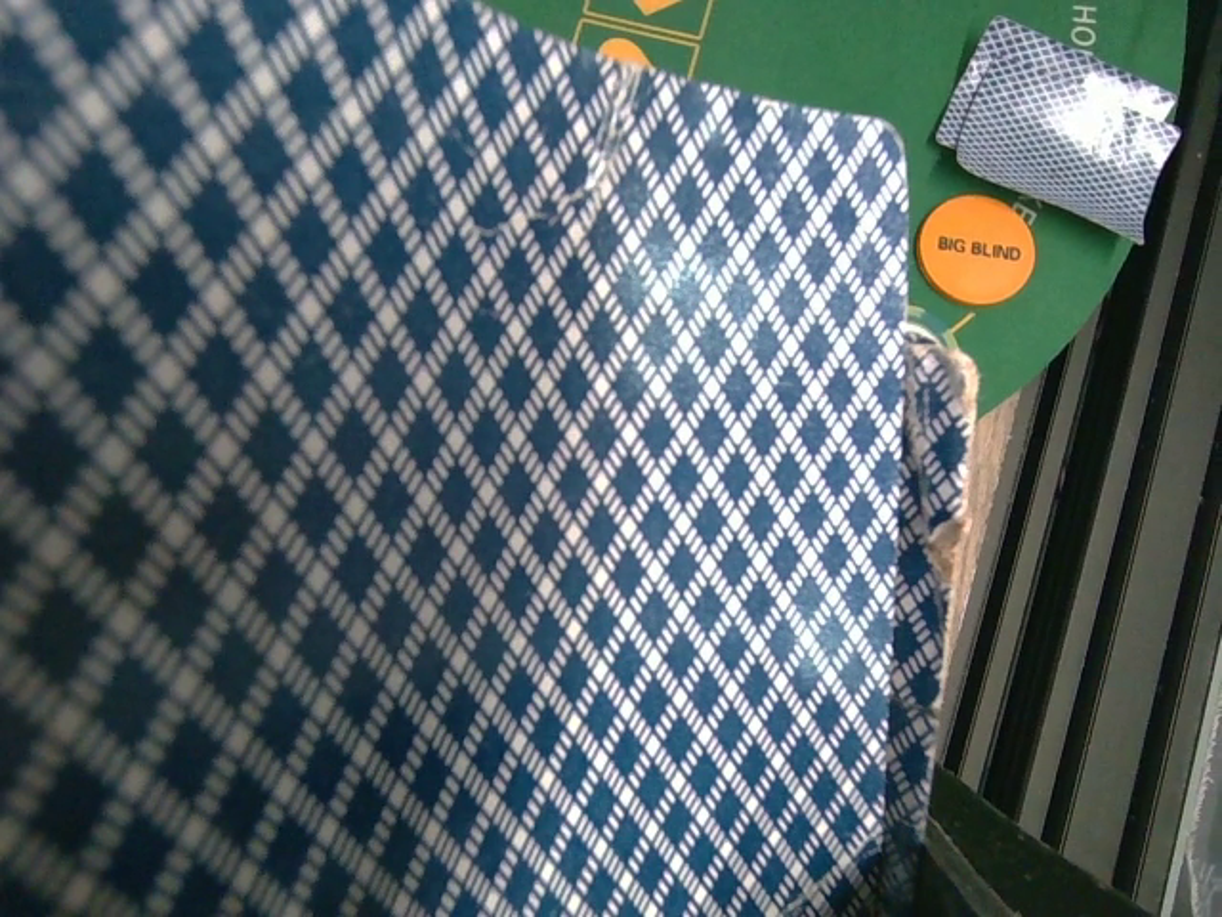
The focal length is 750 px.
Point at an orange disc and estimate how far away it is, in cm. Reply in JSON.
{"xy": [974, 247], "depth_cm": 31.2}
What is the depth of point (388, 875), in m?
0.050
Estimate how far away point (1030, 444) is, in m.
0.308
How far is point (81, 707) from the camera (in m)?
0.040
